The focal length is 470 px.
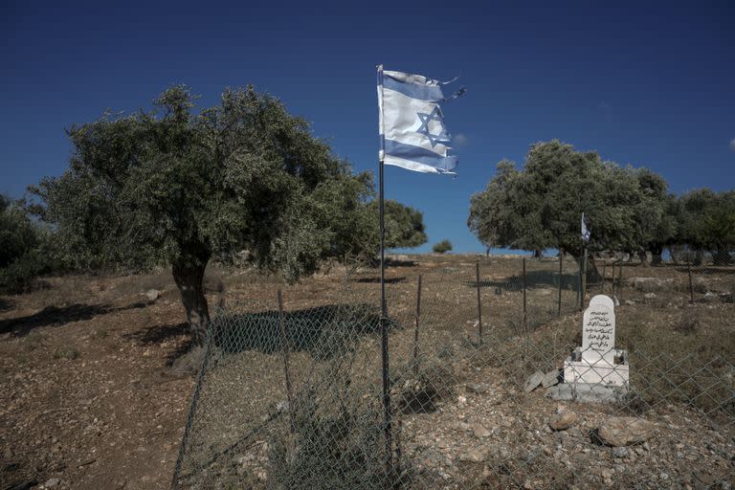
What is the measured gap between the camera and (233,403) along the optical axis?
670cm

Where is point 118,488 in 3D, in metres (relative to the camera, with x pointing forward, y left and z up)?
(5.64, 2.98, -2.91)

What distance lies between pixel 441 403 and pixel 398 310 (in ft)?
26.7

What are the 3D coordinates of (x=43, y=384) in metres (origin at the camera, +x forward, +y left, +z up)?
(9.23, 6.34, -2.73)

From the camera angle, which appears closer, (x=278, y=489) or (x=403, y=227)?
(x=278, y=489)

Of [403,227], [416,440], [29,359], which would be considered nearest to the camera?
[416,440]

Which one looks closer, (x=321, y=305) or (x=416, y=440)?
(x=416, y=440)

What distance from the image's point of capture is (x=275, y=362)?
7973 mm

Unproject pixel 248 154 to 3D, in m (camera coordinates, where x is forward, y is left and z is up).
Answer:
(9.00, 2.27, 1.73)

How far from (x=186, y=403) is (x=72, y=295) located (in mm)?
15786

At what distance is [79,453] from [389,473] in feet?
16.2

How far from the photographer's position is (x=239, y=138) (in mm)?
9523

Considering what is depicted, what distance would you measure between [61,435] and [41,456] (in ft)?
2.28

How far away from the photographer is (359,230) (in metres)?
11.7

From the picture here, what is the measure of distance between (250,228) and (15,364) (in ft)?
20.2

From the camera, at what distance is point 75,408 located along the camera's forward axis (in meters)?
8.11

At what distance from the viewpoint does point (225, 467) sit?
5.32m

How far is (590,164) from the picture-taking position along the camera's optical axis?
21828 millimetres

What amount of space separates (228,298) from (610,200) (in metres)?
16.9

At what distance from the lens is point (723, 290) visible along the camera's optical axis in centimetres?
1867

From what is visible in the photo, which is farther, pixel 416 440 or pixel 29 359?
pixel 29 359

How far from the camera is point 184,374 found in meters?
9.66

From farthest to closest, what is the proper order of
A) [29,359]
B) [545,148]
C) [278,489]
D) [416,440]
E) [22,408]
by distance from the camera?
[545,148], [29,359], [22,408], [416,440], [278,489]
